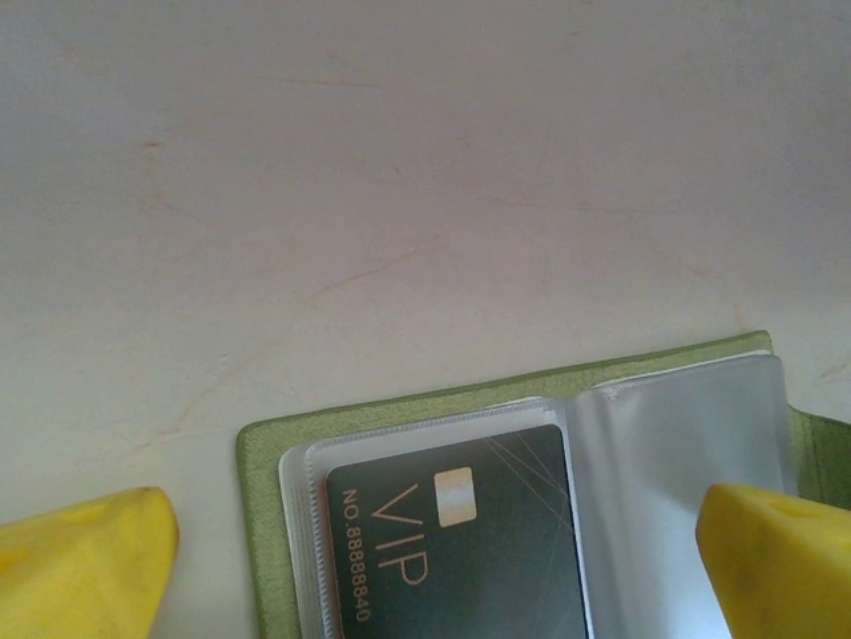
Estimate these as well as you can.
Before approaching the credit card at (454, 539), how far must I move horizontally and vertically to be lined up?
Right 0.004 m / down 0.017 m.
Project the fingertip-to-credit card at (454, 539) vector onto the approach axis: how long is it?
0.010 m.
